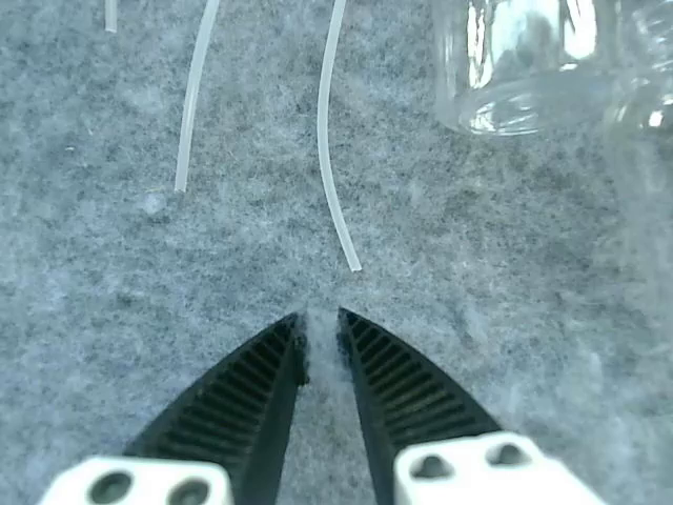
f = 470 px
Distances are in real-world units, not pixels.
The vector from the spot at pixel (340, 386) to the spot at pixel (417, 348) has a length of 24mm.
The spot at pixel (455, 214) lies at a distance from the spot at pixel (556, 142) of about 35mm.
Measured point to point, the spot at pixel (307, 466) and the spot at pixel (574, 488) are 80mm apart.
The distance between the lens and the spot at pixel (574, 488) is 70mm.
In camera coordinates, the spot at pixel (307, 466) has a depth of 133mm.
